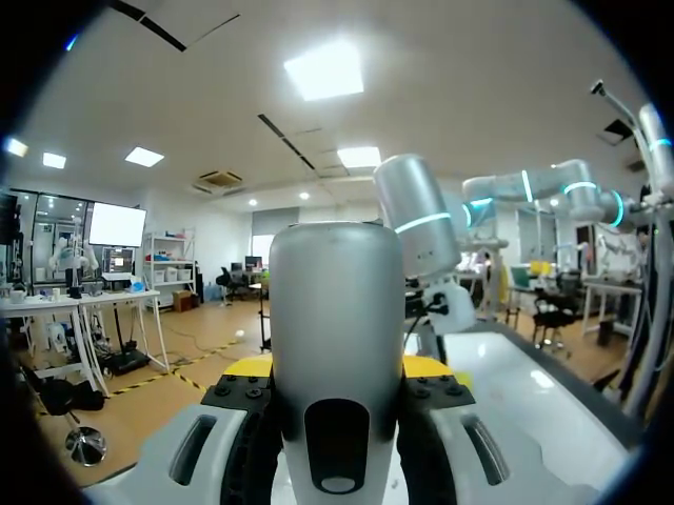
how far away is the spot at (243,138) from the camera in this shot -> Approximately 2.42m
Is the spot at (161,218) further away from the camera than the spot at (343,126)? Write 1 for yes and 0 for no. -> 1
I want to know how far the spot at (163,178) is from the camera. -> Approximately 3.06m
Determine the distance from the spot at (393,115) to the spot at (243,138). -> Approximately 1.90m
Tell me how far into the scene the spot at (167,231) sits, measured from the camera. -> Approximately 3.62m
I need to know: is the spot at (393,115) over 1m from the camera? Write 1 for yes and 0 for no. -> 1
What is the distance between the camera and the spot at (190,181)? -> Approximately 3.49m
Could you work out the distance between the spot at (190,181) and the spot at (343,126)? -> Approximately 3.25m
